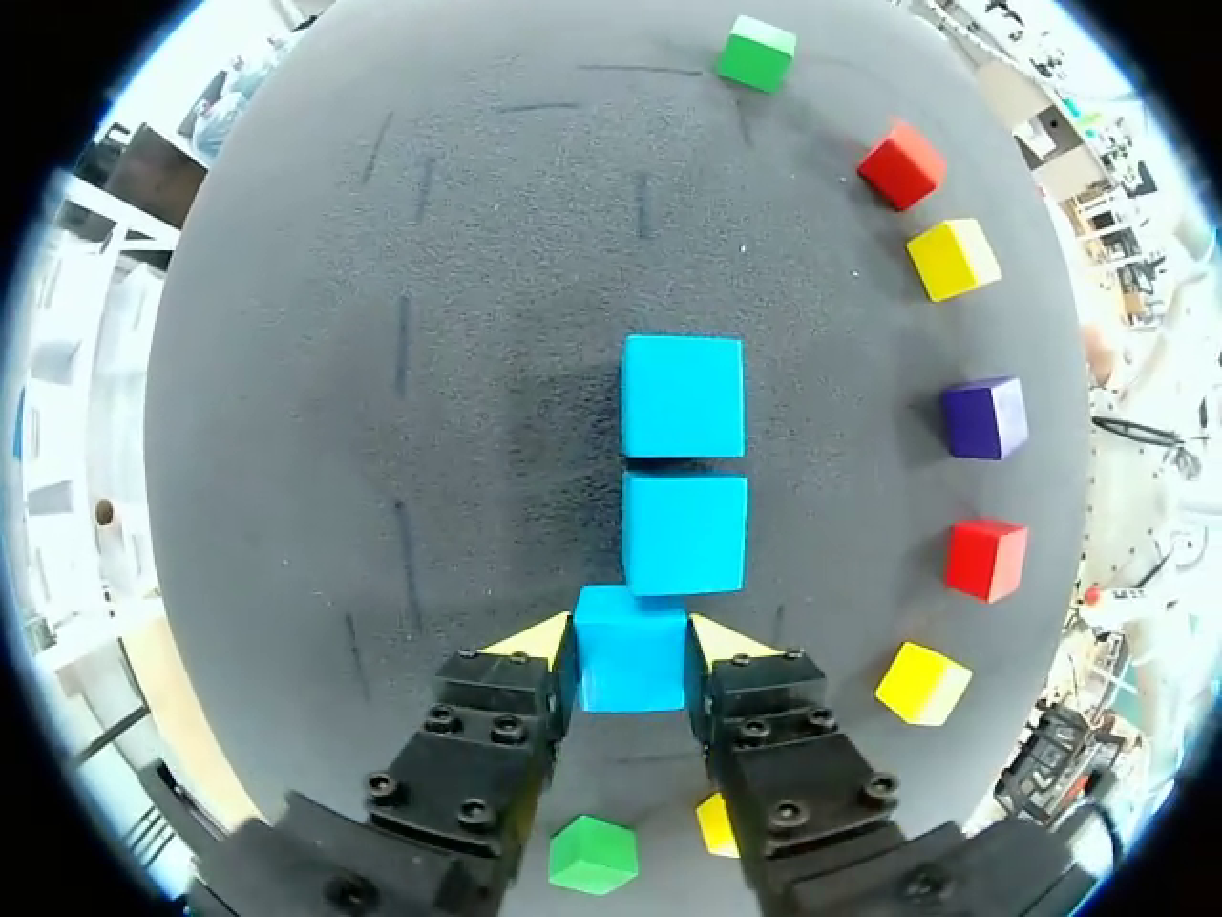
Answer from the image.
Depth estimate for the small light-blue plastic-looking cube at (684, 411), please. -> ~3.8 inches
Teleop here, how wide is the blue cube at (684, 520) so I can set the jaws? -> ~1.2 inches
What does the small light-blue plastic-looking cube at (684, 411) measure across? -> ~1.2 inches
How far does the camera sit from the blue cube at (684, 520)? -> ~3.9 inches
